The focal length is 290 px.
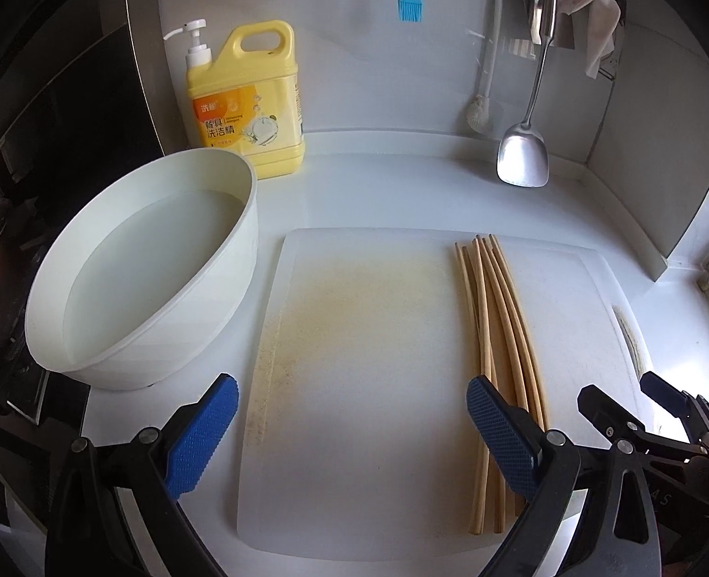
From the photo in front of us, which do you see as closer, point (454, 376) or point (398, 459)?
point (398, 459)

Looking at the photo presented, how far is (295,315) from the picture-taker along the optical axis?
214 mm

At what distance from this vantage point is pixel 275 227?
29.5cm

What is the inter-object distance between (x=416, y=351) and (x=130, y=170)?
462mm

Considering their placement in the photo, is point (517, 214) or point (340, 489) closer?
point (340, 489)

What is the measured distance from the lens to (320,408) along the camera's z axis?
0.17 metres

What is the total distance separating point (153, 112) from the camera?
25.9 centimetres

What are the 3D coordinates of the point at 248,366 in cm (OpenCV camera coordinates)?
(-7.9, 5.8, 19.7)

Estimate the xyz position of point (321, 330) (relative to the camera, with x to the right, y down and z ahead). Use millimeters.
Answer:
(-24, 31, 206)

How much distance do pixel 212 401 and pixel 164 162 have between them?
0.34 metres

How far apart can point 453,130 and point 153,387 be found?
1.658 ft

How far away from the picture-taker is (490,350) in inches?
7.26

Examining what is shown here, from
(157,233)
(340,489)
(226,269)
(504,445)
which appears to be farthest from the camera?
(157,233)

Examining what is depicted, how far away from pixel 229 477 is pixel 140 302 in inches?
6.71

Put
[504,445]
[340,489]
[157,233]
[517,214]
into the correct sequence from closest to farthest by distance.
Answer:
[504,445] → [340,489] → [157,233] → [517,214]

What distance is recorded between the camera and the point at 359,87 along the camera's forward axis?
0.33m

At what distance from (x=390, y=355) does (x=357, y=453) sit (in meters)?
0.07

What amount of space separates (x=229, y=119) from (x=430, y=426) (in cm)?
37.3

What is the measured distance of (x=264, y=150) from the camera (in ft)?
1.06

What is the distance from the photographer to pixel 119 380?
0.14 m

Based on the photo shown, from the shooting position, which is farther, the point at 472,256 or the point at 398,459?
the point at 472,256

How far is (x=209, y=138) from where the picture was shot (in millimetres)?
293

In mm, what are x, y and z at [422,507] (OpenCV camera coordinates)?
(41, 130, 129)
